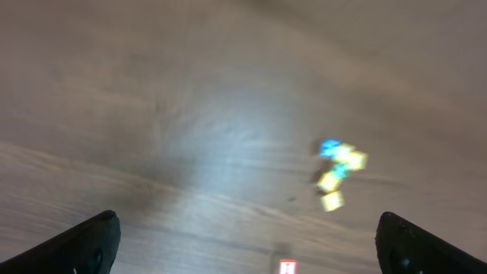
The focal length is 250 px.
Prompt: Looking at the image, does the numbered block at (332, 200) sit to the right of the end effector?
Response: yes

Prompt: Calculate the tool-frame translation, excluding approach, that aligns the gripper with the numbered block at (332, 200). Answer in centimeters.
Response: 16.2 right and 23.3 down

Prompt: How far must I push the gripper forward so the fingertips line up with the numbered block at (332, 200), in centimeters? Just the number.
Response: 28.9

